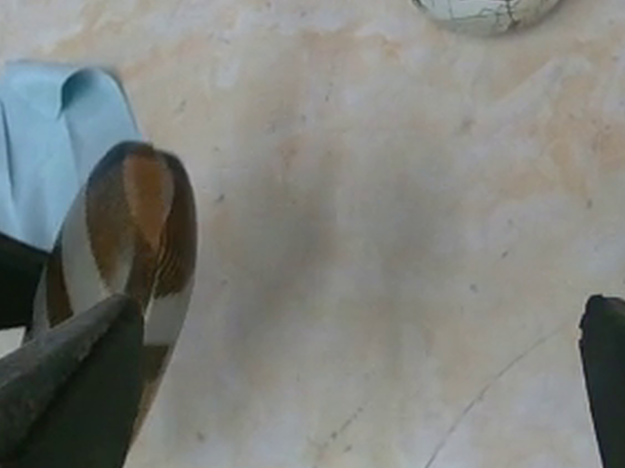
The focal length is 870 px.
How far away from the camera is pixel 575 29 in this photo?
0.30 meters

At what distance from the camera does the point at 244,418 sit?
1.186 ft

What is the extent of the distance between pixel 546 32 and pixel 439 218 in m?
0.08

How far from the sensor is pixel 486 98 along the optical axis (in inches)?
12.51

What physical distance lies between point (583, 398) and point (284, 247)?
13.8cm

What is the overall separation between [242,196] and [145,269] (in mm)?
159

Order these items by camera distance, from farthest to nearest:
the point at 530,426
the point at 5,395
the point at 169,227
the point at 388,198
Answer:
1. the point at 388,198
2. the point at 530,426
3. the point at 169,227
4. the point at 5,395

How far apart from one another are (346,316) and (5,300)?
122 millimetres

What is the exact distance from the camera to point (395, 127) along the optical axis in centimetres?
33.9

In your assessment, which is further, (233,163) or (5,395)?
(233,163)

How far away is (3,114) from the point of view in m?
0.49

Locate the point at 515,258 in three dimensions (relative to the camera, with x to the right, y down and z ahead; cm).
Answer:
(7.2, 0.8, 30.2)

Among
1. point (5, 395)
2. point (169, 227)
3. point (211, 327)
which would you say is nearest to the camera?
point (5, 395)

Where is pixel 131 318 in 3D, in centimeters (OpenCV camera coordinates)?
(-2.9, 1.4, 14.5)

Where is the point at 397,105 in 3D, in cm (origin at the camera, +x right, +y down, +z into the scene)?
(3.4, -5.1, 34.0)

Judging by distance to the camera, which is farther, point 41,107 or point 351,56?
point 41,107

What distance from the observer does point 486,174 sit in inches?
12.34

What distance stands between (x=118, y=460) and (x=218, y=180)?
0.26 m

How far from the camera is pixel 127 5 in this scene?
44.6cm

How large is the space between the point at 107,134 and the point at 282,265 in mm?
132

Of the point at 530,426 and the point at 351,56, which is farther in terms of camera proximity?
the point at 351,56

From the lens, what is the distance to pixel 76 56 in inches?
18.24

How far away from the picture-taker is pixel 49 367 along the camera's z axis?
0.11 meters
